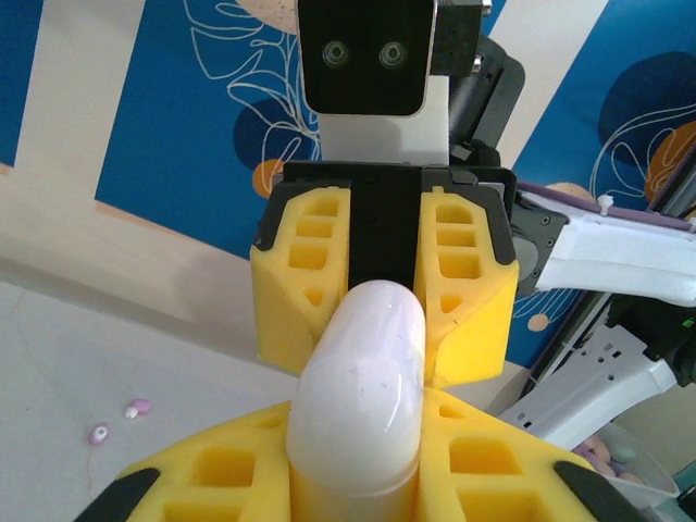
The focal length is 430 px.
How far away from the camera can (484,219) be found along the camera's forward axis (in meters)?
0.13

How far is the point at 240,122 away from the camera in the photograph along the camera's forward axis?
1.946 feet

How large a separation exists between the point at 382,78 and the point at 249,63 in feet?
1.62

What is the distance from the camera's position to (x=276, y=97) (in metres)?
0.58

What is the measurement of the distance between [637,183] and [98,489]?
31.74 inches

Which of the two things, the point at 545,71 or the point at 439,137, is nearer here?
the point at 439,137

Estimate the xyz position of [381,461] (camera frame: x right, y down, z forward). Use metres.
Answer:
(0.005, 0.029, 0.060)

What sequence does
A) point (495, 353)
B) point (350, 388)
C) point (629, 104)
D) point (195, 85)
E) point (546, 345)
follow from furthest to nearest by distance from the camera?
point (546, 345) > point (629, 104) > point (195, 85) > point (495, 353) > point (350, 388)

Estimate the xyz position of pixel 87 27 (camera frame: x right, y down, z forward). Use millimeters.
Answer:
(-334, -295, 541)

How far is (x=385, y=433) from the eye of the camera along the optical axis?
0.06 metres

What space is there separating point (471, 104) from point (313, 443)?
0.20 m

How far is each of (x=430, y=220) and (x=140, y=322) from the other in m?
0.65

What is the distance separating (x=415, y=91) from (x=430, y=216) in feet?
0.15

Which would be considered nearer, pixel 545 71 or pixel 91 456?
pixel 91 456

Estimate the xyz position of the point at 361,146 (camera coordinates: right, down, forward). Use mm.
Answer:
(5, -45, 171)

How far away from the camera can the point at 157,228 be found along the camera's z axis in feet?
2.11

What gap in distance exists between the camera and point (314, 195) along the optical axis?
139mm

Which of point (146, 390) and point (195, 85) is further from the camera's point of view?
point (195, 85)

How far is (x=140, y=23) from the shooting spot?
0.54 m

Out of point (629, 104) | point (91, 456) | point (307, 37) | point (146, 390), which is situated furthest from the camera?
point (629, 104)

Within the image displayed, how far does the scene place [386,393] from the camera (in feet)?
0.21

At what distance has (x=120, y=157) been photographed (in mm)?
602
